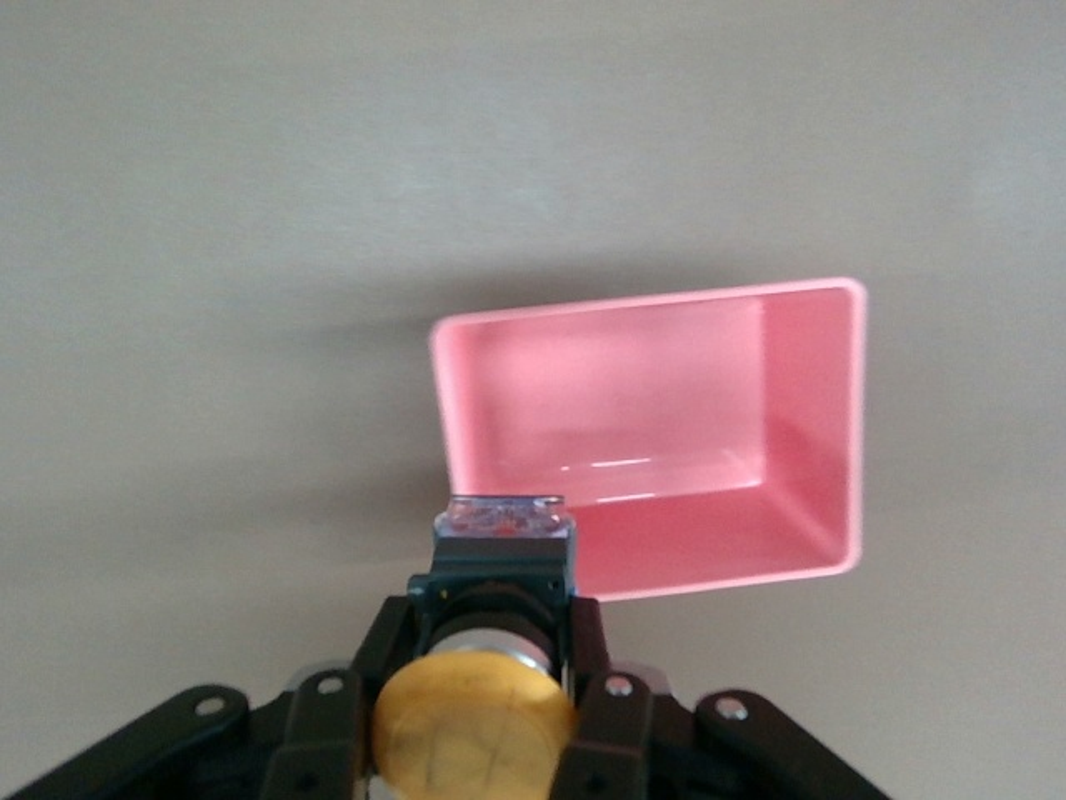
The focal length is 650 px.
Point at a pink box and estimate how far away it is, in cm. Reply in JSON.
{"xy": [690, 420], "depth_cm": 29.4}
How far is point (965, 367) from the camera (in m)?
0.299
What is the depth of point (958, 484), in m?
0.312
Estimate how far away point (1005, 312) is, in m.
0.294
